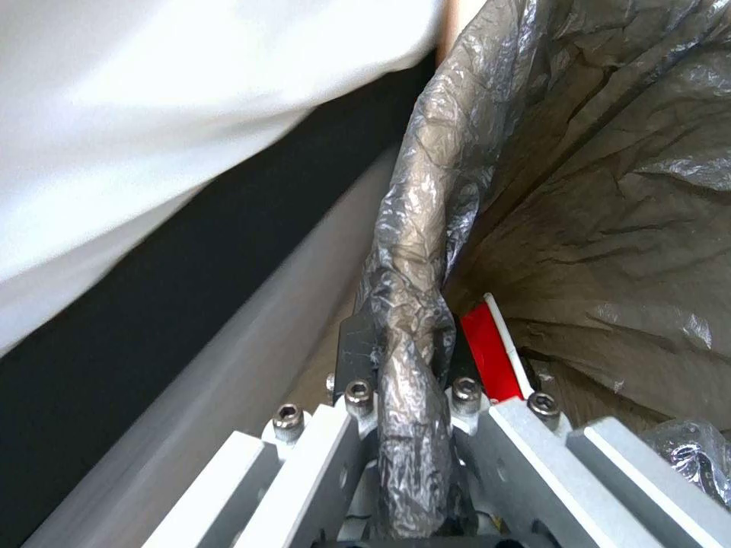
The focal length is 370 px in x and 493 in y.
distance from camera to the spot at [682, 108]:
17.4 centimetres
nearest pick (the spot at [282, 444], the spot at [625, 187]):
the spot at [282, 444]
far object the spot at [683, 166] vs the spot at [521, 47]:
the spot at [683, 166]
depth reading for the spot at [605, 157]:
19.5 centimetres
